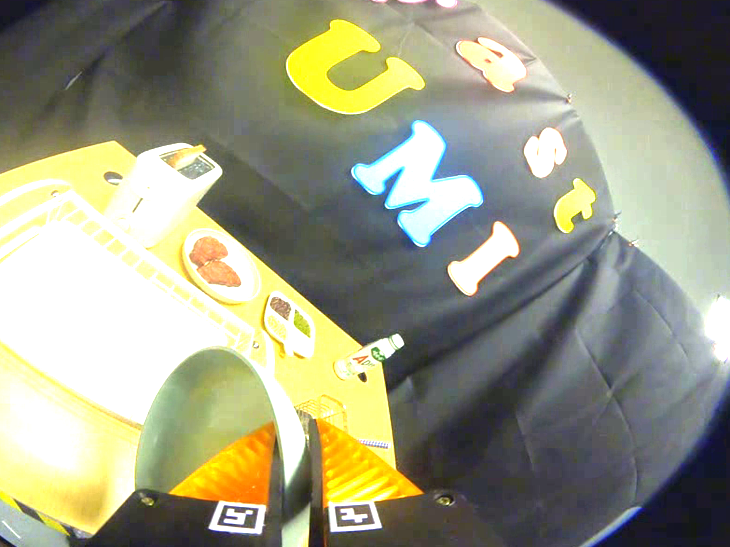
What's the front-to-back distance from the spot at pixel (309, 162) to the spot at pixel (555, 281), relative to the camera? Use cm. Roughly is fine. 35 cm.
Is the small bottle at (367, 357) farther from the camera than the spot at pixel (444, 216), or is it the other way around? The spot at pixel (444, 216).
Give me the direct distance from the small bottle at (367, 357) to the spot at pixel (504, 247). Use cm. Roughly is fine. 72 cm.
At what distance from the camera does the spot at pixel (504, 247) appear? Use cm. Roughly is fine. 106 cm.
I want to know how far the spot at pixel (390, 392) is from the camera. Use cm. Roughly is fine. 120 cm.
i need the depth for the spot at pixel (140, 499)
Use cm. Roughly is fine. 4 cm.
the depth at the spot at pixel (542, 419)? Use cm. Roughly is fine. 83 cm.
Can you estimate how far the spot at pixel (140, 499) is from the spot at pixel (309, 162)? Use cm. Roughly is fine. 87 cm.
